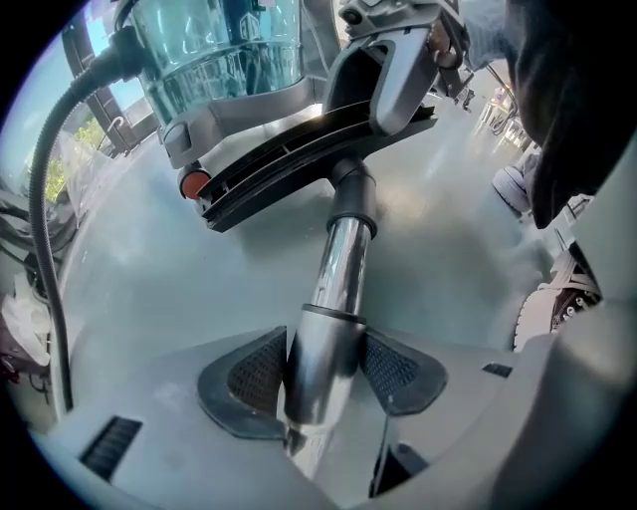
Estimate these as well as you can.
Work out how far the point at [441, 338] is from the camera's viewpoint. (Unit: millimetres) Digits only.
110
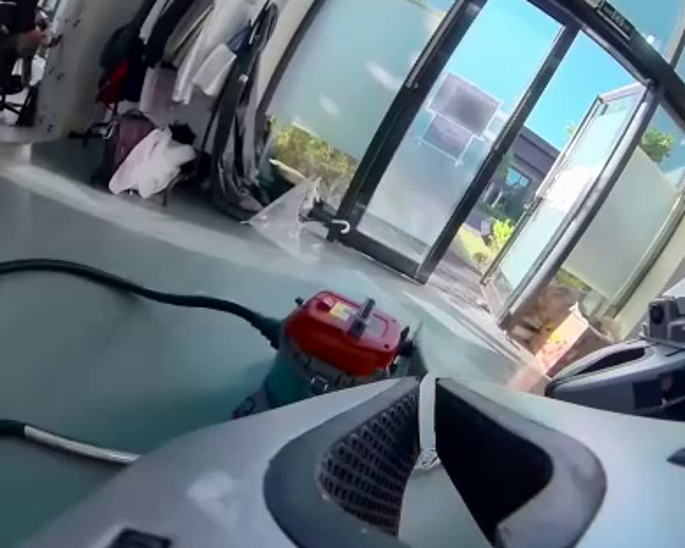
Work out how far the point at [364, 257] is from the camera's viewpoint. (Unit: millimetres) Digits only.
2055
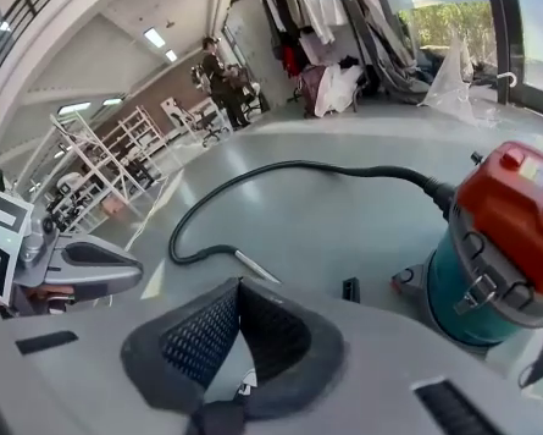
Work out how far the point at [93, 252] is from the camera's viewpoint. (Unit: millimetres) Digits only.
168
